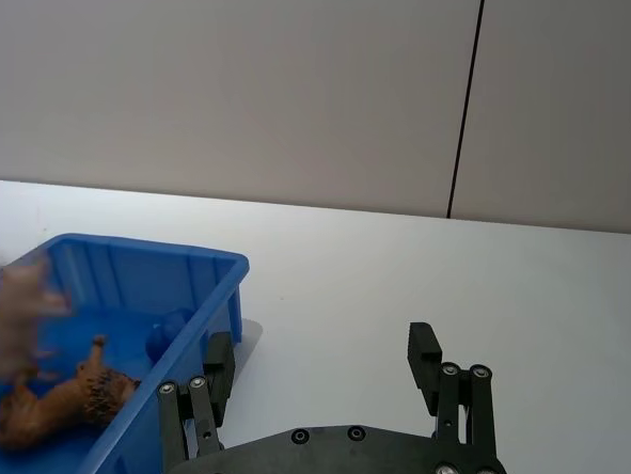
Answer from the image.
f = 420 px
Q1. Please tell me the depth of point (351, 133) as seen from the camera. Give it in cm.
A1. Approximately 54.6 cm.

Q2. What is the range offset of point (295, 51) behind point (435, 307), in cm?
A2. by 10.9 cm

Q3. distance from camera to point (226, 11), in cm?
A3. About 50.1 cm from the camera.

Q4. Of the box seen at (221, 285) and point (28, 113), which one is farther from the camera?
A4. My answer is point (28, 113).

